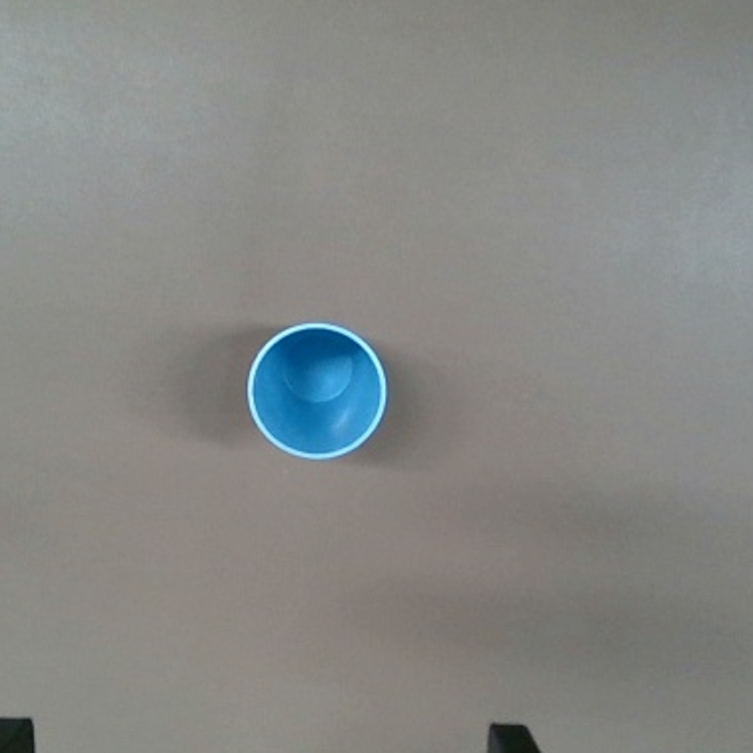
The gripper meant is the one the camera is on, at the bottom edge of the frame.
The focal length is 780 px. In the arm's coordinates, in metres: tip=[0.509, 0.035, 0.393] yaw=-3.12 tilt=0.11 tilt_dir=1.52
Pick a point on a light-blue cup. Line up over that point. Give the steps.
Light-blue cup: pixel (316, 384)
Going straight down, the gripper lands at: (299, 444)
Error right in the picture ≈ 0.011 m
Error up in the picture ≈ 0.025 m
Picture right, in the arm's axes = (cos(yaw), sin(yaw)) = (cos(-3.12), sin(-3.12)) = (-1.000, -0.022)
Picture up, in the arm's axes = (-sin(yaw), cos(yaw)) = (0.022, -1.000)
Move = error right × picture right + error up × picture up = 0.011 × (-1.000, -0.022) + 0.025 × (0.022, -1.000) = (-0.010, -0.025) m
New position = tip + move = (0.509, 0.035) + (-0.010, -0.025) = (0.499, 0.010) m
Distance to move = √((-0.010)² + (-0.025)²) = 0.027 m
Lined up already (within 0.02 m)? 0.027 ≥ 0.02, so no
